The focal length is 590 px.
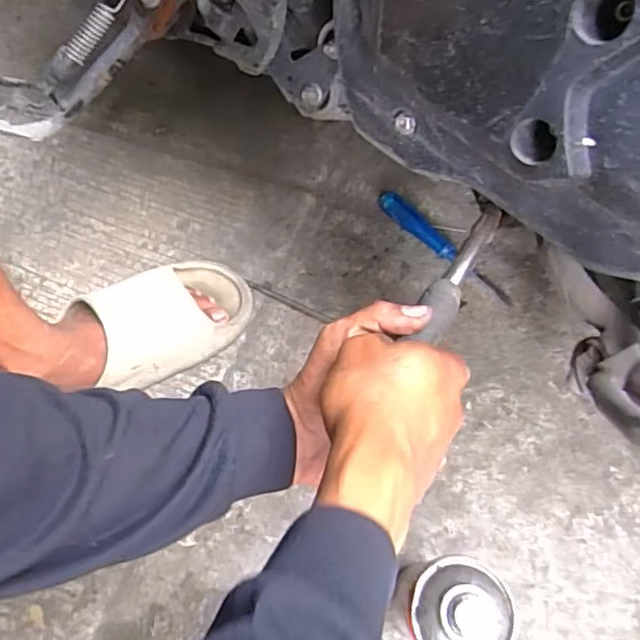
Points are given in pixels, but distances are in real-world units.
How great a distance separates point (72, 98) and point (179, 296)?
21.6 centimetres

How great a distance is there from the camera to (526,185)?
14.27 inches

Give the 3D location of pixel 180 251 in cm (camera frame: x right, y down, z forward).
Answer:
(-16.8, -8.3, 71.1)

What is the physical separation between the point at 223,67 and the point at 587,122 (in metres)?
0.683

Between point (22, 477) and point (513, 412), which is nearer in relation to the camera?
point (22, 477)

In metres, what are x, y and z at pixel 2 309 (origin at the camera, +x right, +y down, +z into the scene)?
(-0.261, -0.009, 0.486)

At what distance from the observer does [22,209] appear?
754mm

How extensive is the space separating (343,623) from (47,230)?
2.227 ft

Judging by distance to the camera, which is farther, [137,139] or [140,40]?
[137,139]

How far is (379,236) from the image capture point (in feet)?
2.336

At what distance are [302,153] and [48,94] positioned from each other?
336 mm

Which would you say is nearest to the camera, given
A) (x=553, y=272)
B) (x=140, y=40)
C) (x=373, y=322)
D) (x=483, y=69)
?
(x=483, y=69)

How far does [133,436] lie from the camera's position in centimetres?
30.3

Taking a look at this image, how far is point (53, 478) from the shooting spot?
0.904 ft

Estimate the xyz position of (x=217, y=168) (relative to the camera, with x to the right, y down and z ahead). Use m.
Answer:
(-0.133, -0.198, 0.768)

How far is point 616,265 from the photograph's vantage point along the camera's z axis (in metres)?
0.360

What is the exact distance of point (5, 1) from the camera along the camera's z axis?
93.5 cm

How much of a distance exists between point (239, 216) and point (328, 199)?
0.374ft

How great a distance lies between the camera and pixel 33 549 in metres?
0.273

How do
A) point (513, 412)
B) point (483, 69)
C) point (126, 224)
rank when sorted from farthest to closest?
point (126, 224) > point (513, 412) > point (483, 69)

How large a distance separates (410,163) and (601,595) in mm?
421

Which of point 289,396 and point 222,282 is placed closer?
point 289,396

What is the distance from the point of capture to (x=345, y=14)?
0.391 m
